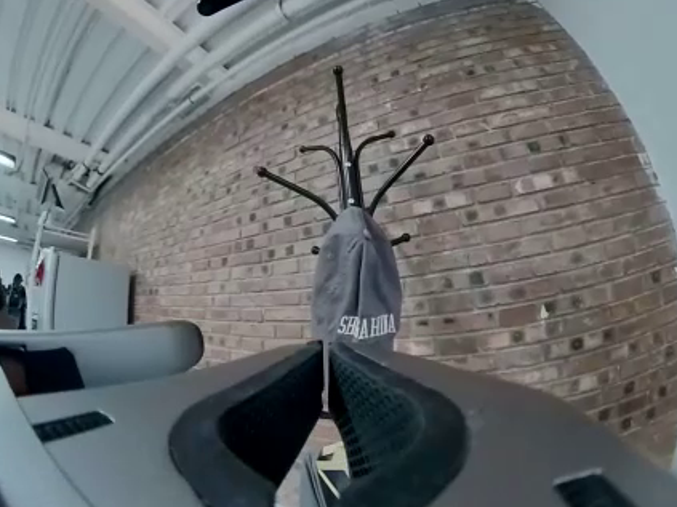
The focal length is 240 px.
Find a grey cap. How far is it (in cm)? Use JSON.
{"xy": [357, 288], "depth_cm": 29.7}
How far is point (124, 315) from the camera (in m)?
1.254
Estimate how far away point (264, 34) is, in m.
1.040
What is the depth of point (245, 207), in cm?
105.9
